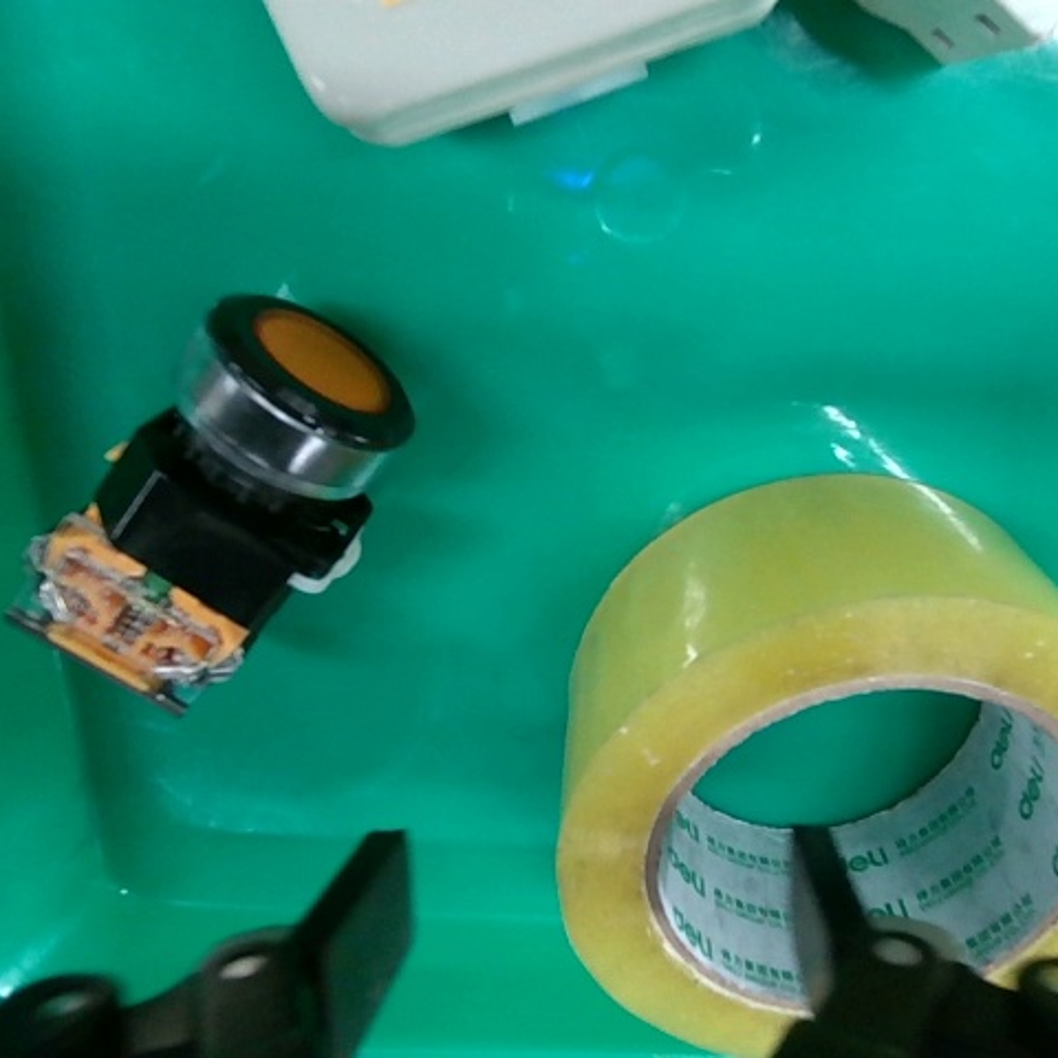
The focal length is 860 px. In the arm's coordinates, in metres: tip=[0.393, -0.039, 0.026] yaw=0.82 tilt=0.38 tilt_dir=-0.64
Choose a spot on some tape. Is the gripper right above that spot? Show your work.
Tape: at (882, 763)
Spot straight below the gripper: (601, 861)
Gap right in the picture ~ 0.066 m
Gap up in the picture ~ -0.009 m, after correcting for the viewing angle (in raw pixels, the point is above the landing spot)
Picture right, in the arm's axes = (cos(yaw), sin(yaw)) = (cos(0.82), sin(0.82)) = (0.682, 0.731)
Picture up, in the arm's axes = (-sin(yaw), cos(yaw)) = (-0.731, 0.682)
Move = gap right * picture right + gap up * picture up = 0.066 * (0.682, 0.731) + (-0.009) * (-0.731, 0.682) = (0.052, 0.042) m
Target = tip + move = (0.393, -0.039) + (0.052, 0.042) = (0.445, 0.003) m
Length of the move = sqrt(0.052**2 + 0.042**2) = 0.067 m
Lined up (within 0.02 m)? 0.067 >= 0.02, so no
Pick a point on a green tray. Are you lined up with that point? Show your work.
Green tray: at (671, 307)
Spot straight below the gripper: (601, 861)
Gap right in the picture ~ 0.017 m
Gap up in the picture ~ 0.098 m
Picture right, in the arm's axes = (cos(yaw), sin(yaw)) = (cos(0.82), sin(0.82)) = (0.682, 0.731)
Picture up, in the arm's axes = (-sin(yaw), cos(yaw)) = (-0.731, 0.682)
Move = gap right * picture right + gap up * picture up = 0.017 * (0.682, 0.731) + 0.098 * (-0.731, 0.682) = (-0.060, 0.079) m
Target = tip + move = (0.393, -0.039) + (-0.060, 0.079) = (0.333, 0.040) m
Length of the move = sqrt((-0.060)**2 + 0.079**2) = 0.099 m
Lined up (within 0.02 m)? 0.099 >= 0.02, so no
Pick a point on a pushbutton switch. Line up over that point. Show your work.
Pushbutton switch: at (219, 505)
Spot straight below the gripper: (601, 861)
Gap right in the picture ~ -0.057 m
Gap up in the picture ~ 0.076 m
Picture right, in the arm's axes = (cos(yaw), sin(yaw)) = (cos(0.82), sin(0.82)) = (0.682, 0.731)
Picture up, in the arm's axes = (-sin(yaw), cos(yaw)) = (-0.731, 0.682)
Move = gap right * picture right + gap up * picture up = -0.057 * (0.682, 0.731) + 0.076 * (-0.731, 0.682) = (-0.094, 0.010) m
Target = tip + move = (0.393, -0.039) + (-0.094, 0.010) = (0.299, -0.029) m
Length of the move = sqrt((-0.094)**2 + 0.010**2) = 0.095 m
Lined up before the move (within 0.02 m)? 0.095 >= 0.02, so no
